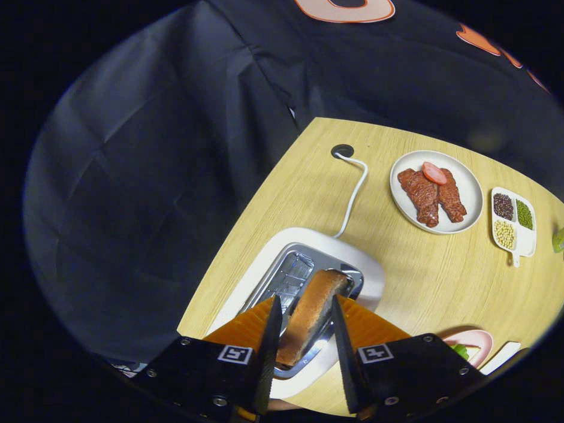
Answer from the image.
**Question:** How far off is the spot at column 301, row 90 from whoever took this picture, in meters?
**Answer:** 0.656 meters.

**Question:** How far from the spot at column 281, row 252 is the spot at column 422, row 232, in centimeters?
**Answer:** 26.0 centimeters.

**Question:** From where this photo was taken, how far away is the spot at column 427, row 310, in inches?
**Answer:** 8.2 inches.

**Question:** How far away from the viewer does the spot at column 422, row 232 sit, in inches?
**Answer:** 10.9 inches.

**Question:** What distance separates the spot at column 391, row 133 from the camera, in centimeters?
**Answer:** 41.5 centimeters.

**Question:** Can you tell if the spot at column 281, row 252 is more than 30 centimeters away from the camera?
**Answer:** No.

